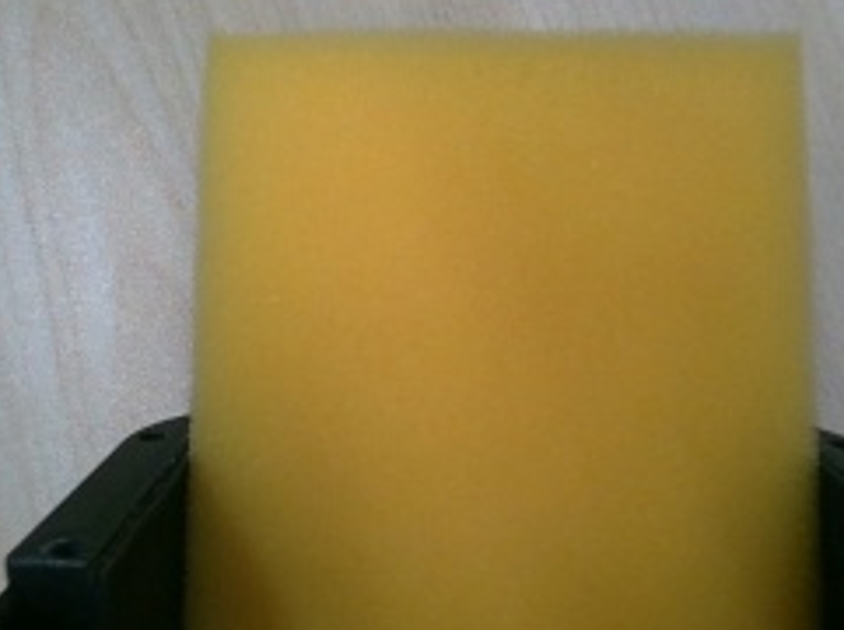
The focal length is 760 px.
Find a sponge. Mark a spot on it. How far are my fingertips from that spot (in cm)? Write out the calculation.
Where the fingertips would meet: at (468, 446), depth ~ 11.2 cm
Sponge: at (509, 418), depth ~ 8.1 cm
Forward = object depth - fingertip depth = 8.1 - 11.2 = -3.1 cm
Right of the fingertips ~ 0.2 cm
Down from the fingertips ~ -0.5 cm
Distance = sqrt(forward**2 + right**2 + down**2) = sqrt((-3.1)**2 + 0.2**2 + (-0.5)**2) = 3.1 cm
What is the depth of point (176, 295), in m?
0.117
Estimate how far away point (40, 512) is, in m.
0.115
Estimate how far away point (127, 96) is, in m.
0.120
